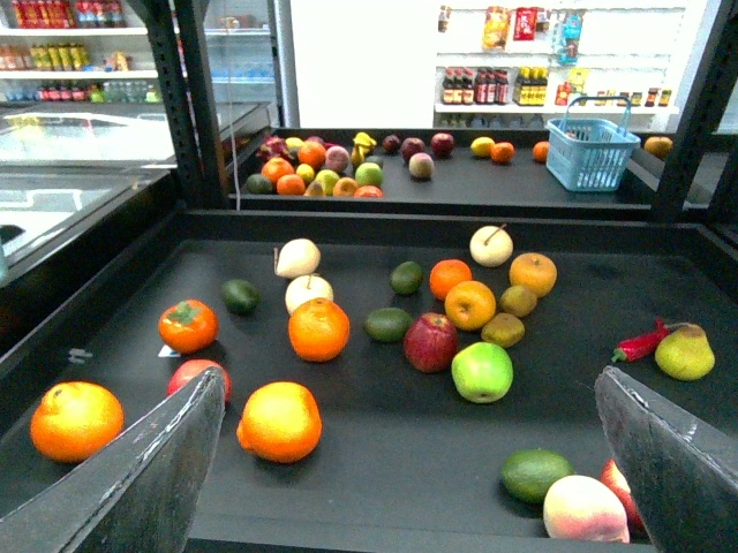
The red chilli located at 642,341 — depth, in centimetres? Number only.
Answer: 73.0
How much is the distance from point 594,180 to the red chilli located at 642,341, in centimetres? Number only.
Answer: 91.8
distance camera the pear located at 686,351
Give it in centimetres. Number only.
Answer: 66.9
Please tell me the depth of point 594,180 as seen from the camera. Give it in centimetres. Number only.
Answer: 148.7
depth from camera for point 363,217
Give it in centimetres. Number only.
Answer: 108.0
